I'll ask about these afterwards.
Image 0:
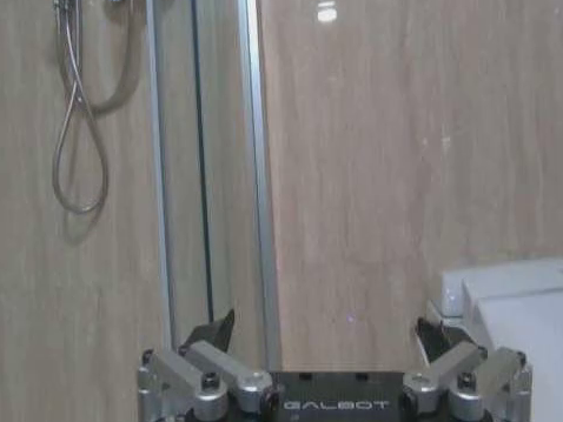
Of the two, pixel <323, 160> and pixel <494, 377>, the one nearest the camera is pixel <494, 377>.
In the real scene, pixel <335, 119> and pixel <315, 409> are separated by 0.834m, point to point.
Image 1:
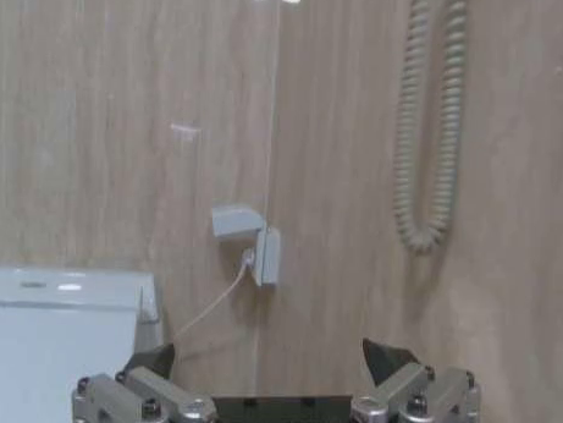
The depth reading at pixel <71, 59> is 0.842m.
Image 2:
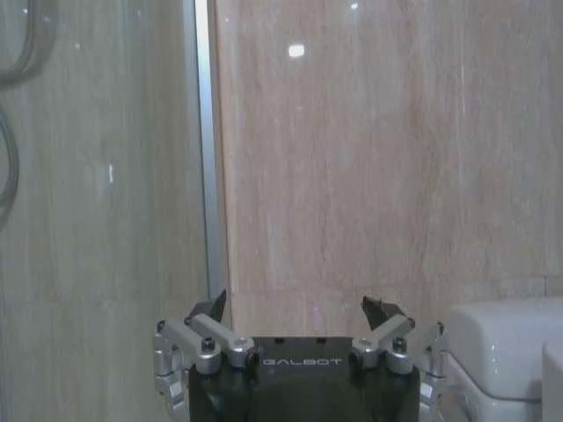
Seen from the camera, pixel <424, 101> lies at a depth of 0.512m.
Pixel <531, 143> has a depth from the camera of 0.492m.
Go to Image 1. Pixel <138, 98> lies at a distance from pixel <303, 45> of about 0.382m.
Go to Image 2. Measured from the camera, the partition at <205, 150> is 0.511m away.
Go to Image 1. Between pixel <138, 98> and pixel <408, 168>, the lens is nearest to pixel <408, 168>.
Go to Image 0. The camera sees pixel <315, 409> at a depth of 0.128m.
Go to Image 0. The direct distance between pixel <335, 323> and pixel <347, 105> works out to 0.401m.
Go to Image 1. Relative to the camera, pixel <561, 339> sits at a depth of 0.248m.
